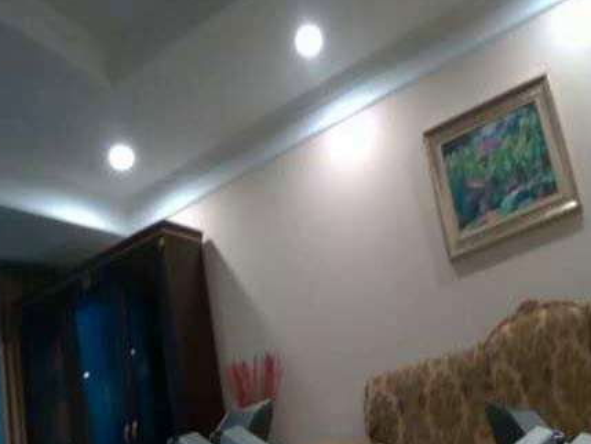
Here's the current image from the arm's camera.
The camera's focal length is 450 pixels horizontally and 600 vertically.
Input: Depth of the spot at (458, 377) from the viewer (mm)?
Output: 2358
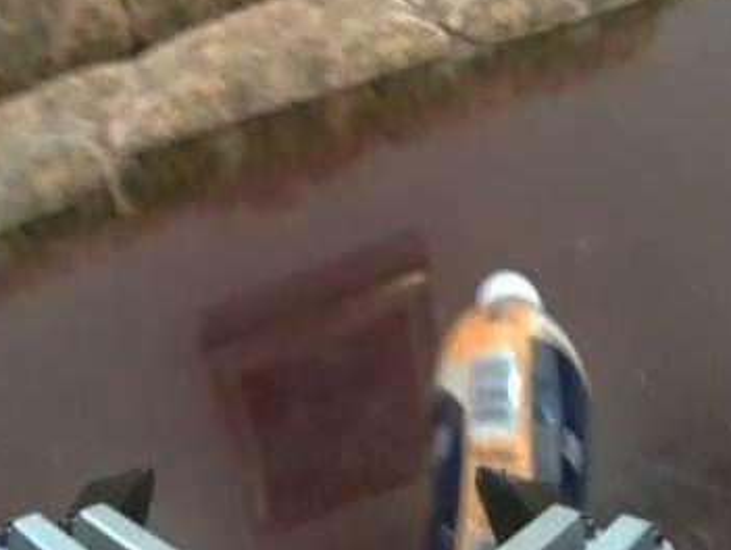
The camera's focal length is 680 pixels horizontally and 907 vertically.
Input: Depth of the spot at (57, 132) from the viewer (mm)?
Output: 1172
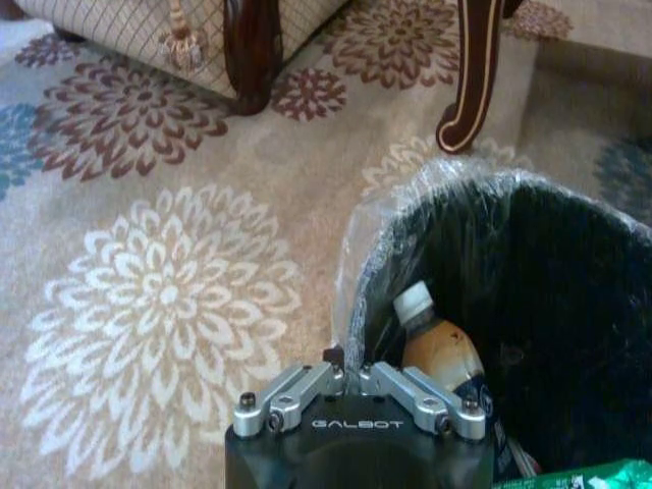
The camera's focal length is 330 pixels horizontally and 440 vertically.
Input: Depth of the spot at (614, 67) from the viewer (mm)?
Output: 944
